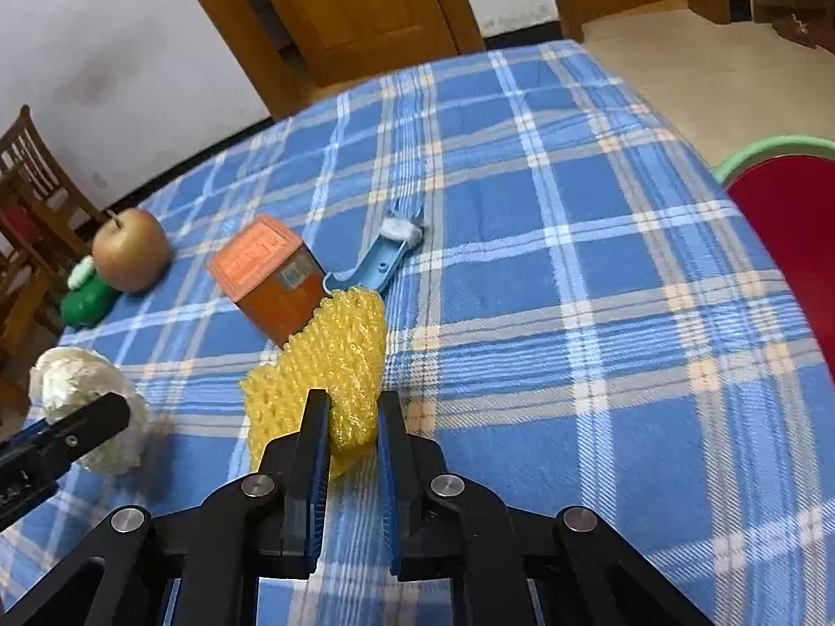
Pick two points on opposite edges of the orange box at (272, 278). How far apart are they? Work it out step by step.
True size ≈ 4.2 cm
Endpoints: (240, 308), (307, 247)
Size in the image = √((307 - 240)² + (308 - 247)²) = 91 px
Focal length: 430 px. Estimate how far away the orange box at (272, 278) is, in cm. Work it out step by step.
Distance = focal length × true size / size in the image = 430 × 4.2 / 91 = 19.8 cm
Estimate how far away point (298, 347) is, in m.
0.15
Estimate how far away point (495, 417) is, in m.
0.15
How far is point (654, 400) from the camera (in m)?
0.12
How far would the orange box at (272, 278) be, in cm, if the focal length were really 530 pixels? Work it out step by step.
Distance = focal length × true size / size in the image = 530 × 4.2 / 91 = 24.5 cm
